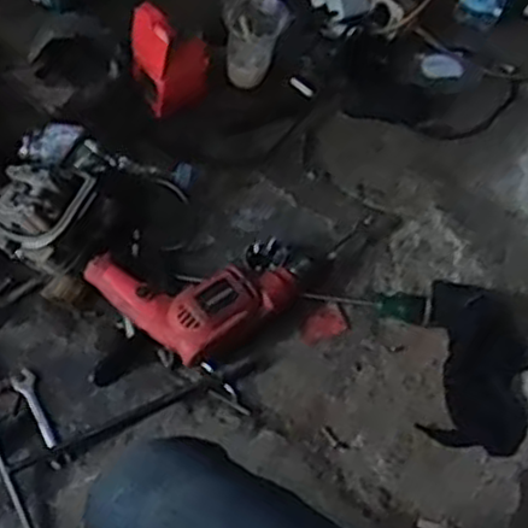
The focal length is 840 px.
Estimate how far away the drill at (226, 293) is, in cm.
103.1
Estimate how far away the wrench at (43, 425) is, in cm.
94.4
